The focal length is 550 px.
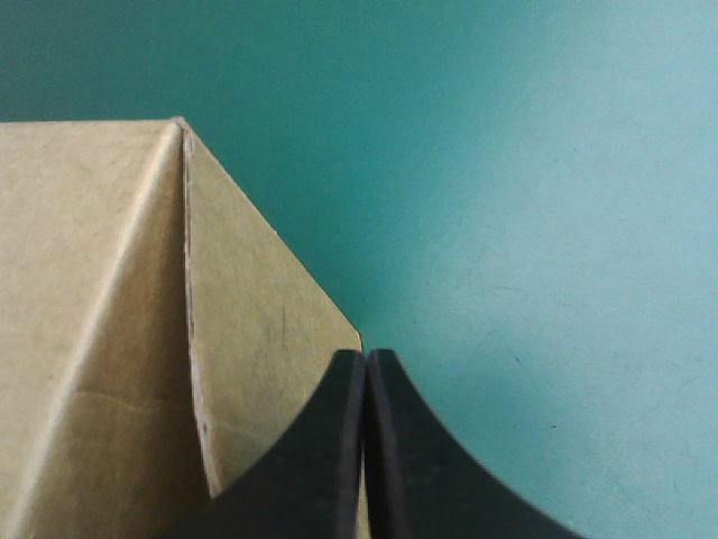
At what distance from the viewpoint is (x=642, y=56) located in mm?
279

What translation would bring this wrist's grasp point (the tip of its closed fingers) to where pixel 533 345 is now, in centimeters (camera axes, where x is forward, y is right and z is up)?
(14.2, 8.2, -1.6)

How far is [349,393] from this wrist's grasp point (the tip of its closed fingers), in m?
0.03

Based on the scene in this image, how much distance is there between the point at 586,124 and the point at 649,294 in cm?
8.8

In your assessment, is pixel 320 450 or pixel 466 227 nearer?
pixel 320 450

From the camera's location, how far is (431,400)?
271 millimetres

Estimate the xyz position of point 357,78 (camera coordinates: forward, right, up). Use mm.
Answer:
(315, 0, 94)

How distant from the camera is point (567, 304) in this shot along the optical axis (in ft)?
0.87

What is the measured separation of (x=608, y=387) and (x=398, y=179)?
14.3cm

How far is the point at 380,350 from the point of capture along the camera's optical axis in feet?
0.39

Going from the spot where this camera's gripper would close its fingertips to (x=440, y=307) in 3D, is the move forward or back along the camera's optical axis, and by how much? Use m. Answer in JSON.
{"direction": "forward", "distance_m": 0.157}

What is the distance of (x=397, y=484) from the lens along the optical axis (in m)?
0.07

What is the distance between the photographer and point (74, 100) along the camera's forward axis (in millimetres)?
358

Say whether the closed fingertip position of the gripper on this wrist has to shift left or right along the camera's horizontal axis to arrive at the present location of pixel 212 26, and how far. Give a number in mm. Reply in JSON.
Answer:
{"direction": "left", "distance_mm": 91}

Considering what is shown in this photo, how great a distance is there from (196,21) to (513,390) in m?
0.28

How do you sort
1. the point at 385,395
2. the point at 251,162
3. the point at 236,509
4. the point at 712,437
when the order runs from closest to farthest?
the point at 236,509 < the point at 385,395 < the point at 712,437 < the point at 251,162

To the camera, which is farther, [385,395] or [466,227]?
[466,227]

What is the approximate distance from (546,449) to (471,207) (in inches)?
4.72

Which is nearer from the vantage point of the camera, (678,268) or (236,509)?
(236,509)

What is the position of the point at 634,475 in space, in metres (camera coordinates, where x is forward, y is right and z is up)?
(0.244, 0.120, -0.101)

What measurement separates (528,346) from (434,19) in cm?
18.3

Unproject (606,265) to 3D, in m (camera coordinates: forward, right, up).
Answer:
(0.264, 0.118, -0.011)

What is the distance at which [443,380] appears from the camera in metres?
0.27

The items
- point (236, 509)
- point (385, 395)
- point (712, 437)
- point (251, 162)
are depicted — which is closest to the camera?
point (236, 509)

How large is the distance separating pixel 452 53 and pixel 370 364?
0.781 ft

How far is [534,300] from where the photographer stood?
0.27 meters

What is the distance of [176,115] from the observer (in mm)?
339
